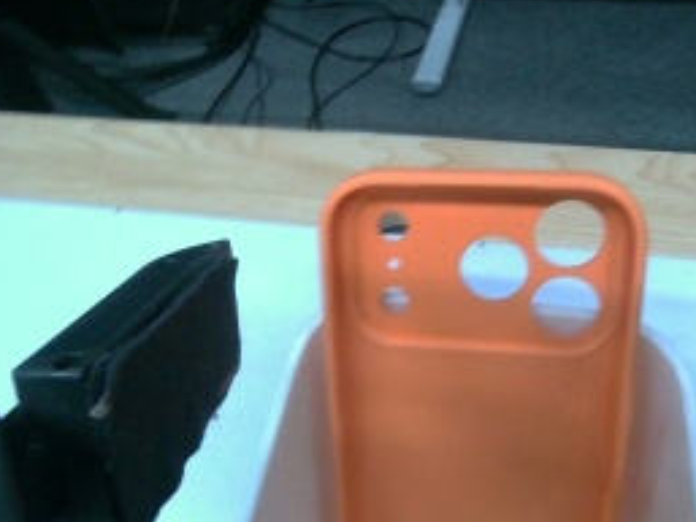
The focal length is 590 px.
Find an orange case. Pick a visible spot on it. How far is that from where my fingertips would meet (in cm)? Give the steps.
Where the fingertips would meet: at (476, 273), depth ≈ 11.2 cm
Orange case: at (480, 393), depth ≈ 15.3 cm
Forward = object depth − fingertip depth = 15.3 − 11.2 = 4.1 cm
Right of the fingertips ≈ 0.5 cm
Down from the fingertips ≈ 3.4 cm
Straight-line distance = √(forward² + right² + down²) = √(4.1² + 0.5² + 3.4²) = 5.3 cm
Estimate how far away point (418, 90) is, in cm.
139.5
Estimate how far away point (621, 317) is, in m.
0.141
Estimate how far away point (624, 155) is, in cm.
35.0
